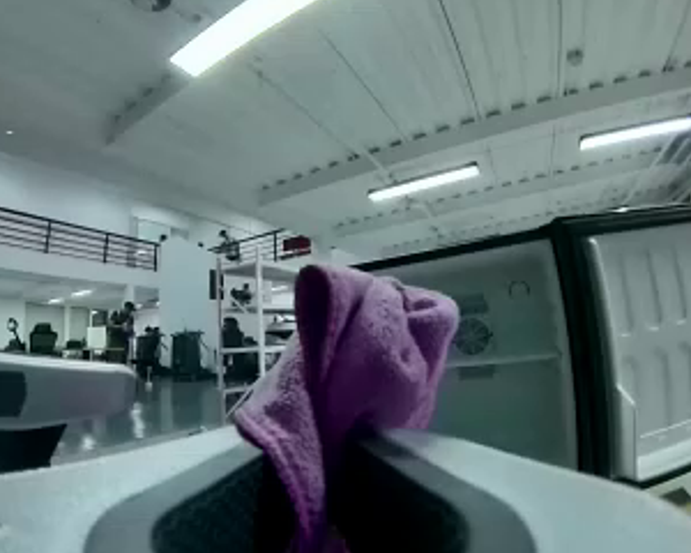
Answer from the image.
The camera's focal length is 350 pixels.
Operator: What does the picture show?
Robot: A gripper holds a purple cloth in front of an open fridge-like appliance in a large indoor workspace.
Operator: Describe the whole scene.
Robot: A purple cloth is held up by a white and dark gripper in the foreground. Behind it are an open fridge-like appliance on the right and white metal shelving near the middle. The large room has a white ceiling with long lights, a railed upper level, and office chairs and a person in the distance.
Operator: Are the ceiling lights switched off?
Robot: No, they are lit.
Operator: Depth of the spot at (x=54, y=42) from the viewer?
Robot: roughly 142.6 centimetres
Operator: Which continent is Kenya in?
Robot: Africa
